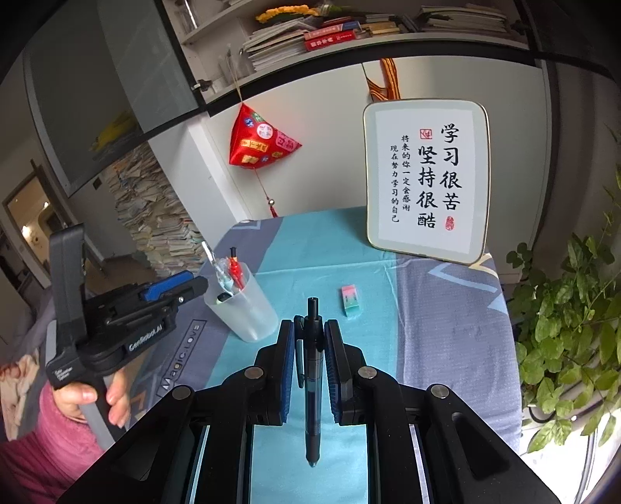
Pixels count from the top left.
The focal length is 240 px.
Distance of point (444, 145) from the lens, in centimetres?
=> 26.1 centimetres
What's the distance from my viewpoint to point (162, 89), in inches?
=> 20.3 inches
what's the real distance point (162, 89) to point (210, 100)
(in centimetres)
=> 18.8 centimetres
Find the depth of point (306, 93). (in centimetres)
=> 51.2 centimetres
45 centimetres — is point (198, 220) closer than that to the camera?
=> no
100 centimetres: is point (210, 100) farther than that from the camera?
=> no
